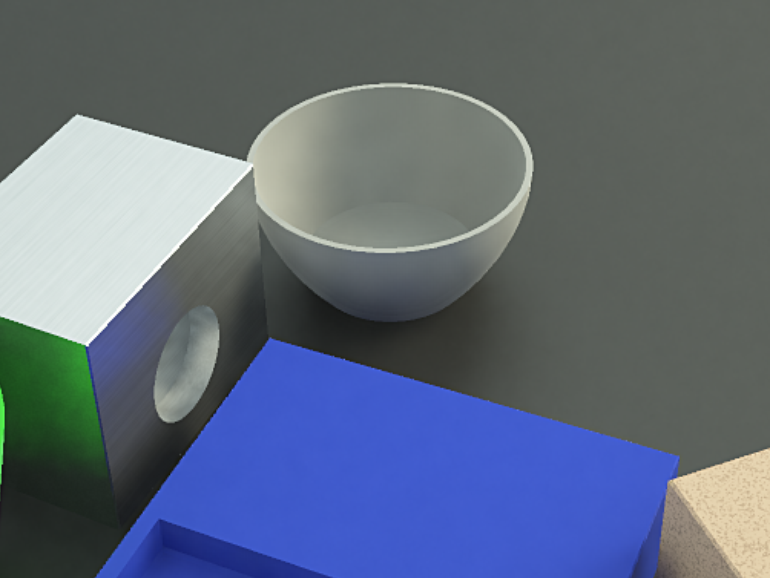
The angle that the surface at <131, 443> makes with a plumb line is 0°.
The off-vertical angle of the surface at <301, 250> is 9°.
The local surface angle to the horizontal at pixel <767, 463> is 0°.
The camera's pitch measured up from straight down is 50°.
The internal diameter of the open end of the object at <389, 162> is 4 inches.
